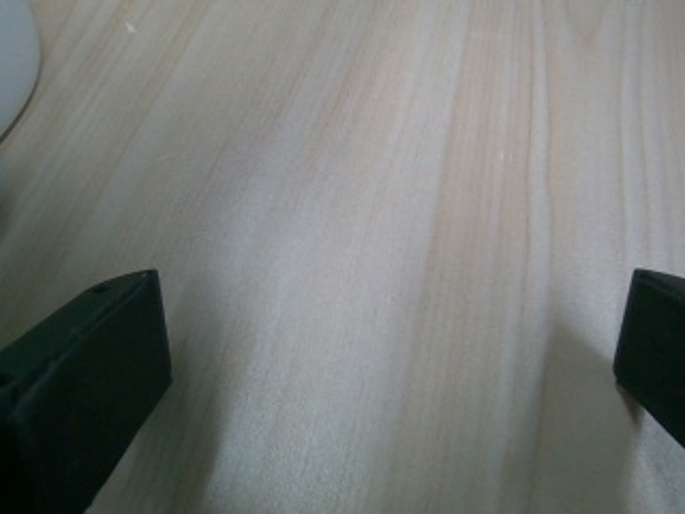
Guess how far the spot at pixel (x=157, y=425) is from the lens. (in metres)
Its depth is about 0.092 metres.

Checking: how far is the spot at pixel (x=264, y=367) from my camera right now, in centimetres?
That's 9.8 centimetres.

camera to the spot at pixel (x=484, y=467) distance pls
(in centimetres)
Close to 8.9 centimetres.

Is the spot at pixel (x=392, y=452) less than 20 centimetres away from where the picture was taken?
Yes

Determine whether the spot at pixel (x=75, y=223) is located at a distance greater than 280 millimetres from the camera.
No

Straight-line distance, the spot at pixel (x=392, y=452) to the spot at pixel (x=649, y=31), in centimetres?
Best guess: 15.2 centimetres.

